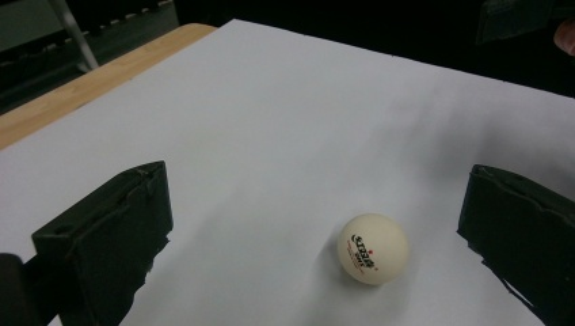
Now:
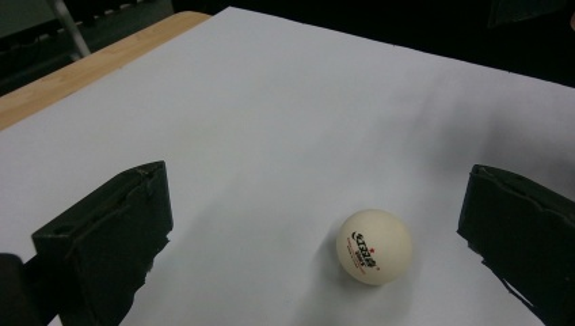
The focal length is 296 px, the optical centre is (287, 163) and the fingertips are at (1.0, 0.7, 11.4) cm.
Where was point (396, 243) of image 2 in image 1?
[394, 245]
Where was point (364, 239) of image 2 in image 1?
[363, 241]
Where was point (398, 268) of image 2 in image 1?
[395, 268]
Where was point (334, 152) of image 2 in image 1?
[334, 160]
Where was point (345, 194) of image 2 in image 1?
[345, 200]
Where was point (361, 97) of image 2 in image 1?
[361, 106]
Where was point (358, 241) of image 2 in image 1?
[358, 243]
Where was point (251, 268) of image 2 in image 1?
[255, 270]
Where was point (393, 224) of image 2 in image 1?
[391, 227]
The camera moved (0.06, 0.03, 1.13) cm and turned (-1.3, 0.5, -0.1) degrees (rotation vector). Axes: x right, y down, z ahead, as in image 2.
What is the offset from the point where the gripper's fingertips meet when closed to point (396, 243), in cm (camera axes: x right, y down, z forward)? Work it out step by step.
Same point in image 1: (394, 245)
Lens distortion: small
Corrected for the turn = (394, 245) rotated by (1.3, -0.5, 0.1) degrees = (390, 238)
Disparity in x = 390 - 396 = -6 px, too small to triangulate
Depth ≈ 14.6 cm
Right of the camera = (x - centre x) × depth / focal length = (396 - 287) × 14.6 / 296 = 5.4 cm
Down from the camera = (y - centre y) × depth / focal length = (243 - 163) × 14.6 / 296 = 3.9 cm
From the fingertips = (right, down, depth) - fingertips = (5.4, 3.9, 14.6) - (1.0, 0.7, 11.4) = (4.4, 3.2, 3.2) cm
Is that point where the fingertips would close? no
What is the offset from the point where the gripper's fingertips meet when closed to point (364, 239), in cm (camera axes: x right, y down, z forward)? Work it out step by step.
Same point in image 1: (363, 241)
Lens distortion: small
Corrected for the turn = (363, 241) rotated by (1.3, -0.5, 0.1) degrees = (360, 234)
Disparity in y = 234 - 239 = -5 px, too small to triangulate
Depth ≈ 14.7 cm
Right of the camera = (x - centre x) × depth / focal length = (364 - 287) × 14.7 / 296 = 3.8 cm
Down from the camera = (y - centre y) × depth / focal length = (239 - 163) × 14.7 / 296 = 3.8 cm
From the fingertips = (right, down, depth) - fingertips = (3.8, 3.8, 14.7) - (1.0, 0.7, 11.4) = (2.8, 3.1, 3.3) cm
Is that point where the fingertips would close? no
